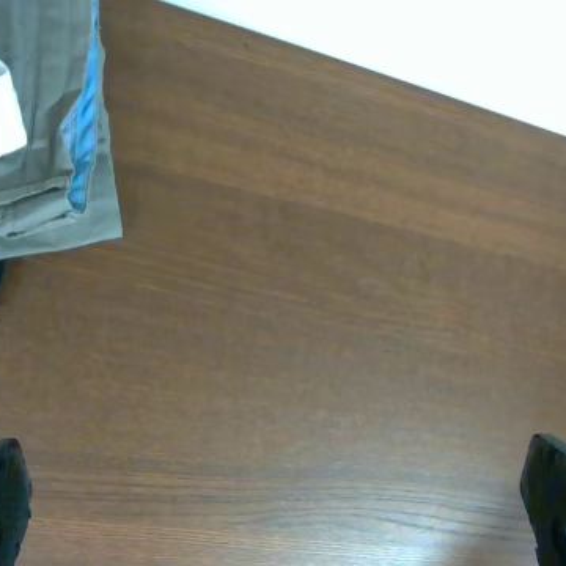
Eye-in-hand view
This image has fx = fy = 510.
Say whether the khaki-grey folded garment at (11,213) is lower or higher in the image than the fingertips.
higher

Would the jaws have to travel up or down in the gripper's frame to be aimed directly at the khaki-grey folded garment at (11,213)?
down

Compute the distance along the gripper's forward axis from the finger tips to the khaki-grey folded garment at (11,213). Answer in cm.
25.6 centimeters

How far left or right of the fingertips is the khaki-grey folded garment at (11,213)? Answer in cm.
left by 18.0 centimeters

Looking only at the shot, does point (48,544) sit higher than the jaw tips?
no

